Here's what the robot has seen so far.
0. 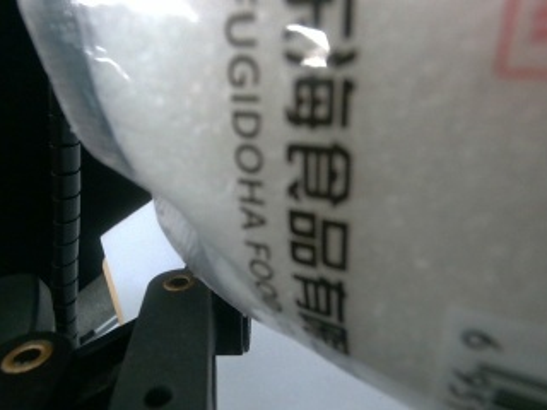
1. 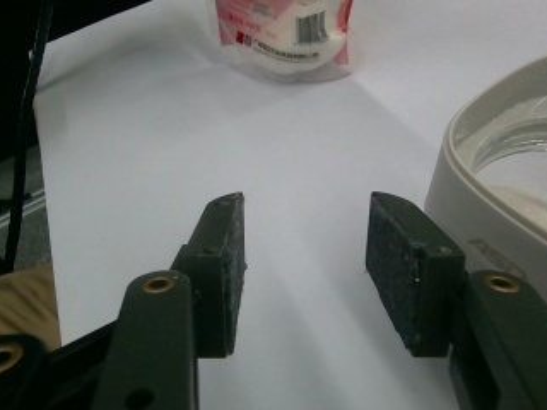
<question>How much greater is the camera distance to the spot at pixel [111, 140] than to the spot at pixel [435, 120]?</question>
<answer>Roughly 59 millimeters.</answer>
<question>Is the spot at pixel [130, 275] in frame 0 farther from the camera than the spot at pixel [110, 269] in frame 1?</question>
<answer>Yes.</answer>
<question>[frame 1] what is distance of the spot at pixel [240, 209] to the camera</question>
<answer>Roughly 112 millimeters.</answer>
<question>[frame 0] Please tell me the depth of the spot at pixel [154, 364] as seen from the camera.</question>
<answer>Roughly 67 millimeters.</answer>
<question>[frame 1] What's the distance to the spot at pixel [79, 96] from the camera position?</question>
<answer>Roughly 359 millimeters.</answer>
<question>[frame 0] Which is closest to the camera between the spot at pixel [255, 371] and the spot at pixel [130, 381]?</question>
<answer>The spot at pixel [130, 381].</answer>
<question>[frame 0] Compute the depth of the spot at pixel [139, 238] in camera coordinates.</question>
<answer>Roughly 363 millimeters.</answer>
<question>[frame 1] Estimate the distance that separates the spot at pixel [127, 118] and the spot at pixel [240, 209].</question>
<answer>Roughly 254 millimeters.</answer>
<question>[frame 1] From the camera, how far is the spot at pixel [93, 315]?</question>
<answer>Roughly 218 millimeters.</answer>
